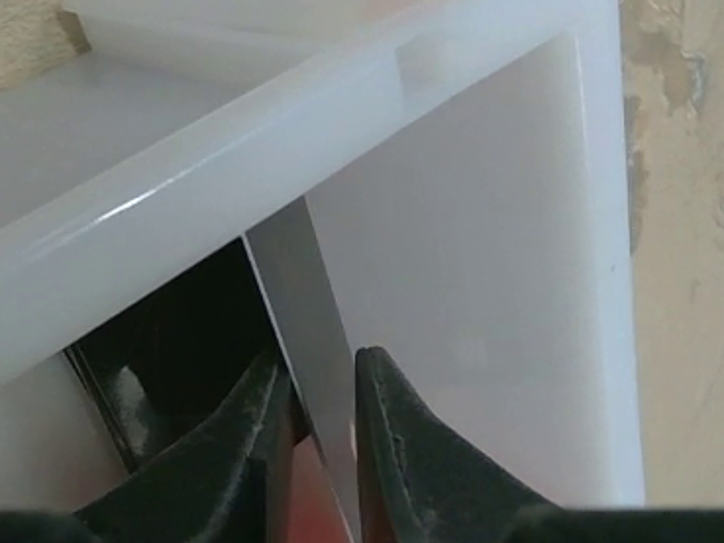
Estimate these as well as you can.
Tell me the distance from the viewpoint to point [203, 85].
0.114 meters.

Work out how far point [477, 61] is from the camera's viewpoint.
0.095 meters.

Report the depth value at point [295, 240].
0.174 meters.

